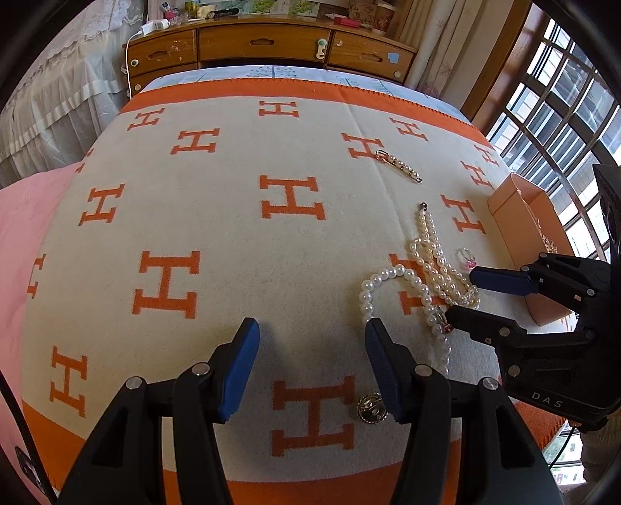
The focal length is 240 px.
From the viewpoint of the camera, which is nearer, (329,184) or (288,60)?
(329,184)

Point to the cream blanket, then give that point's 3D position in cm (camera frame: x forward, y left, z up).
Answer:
(217,217), at (15.7, 6.4, 3.3)

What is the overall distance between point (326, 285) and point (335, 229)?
4.3 cm

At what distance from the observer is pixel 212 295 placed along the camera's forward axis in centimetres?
13.2

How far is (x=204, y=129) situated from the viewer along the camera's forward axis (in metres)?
0.204

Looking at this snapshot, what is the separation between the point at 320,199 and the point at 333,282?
0.220 ft

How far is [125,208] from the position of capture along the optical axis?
14.9 cm

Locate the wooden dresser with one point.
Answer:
[271,42]

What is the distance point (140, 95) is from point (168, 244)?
0.339 metres

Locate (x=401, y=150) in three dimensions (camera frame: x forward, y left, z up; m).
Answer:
(0.232, -0.104, 0.126)

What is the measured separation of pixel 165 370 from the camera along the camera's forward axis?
4.23 inches

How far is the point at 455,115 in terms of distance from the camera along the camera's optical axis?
36.2 cm

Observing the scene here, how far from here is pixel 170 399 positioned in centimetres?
6.5

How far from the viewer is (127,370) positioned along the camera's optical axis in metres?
0.101

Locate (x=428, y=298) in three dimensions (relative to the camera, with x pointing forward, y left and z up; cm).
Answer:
(14.7, -8.1, -2.3)

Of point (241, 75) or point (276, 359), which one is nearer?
point (276, 359)

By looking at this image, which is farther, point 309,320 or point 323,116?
point 323,116

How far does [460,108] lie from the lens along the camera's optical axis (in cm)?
62.9

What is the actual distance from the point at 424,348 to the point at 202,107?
1.091 ft
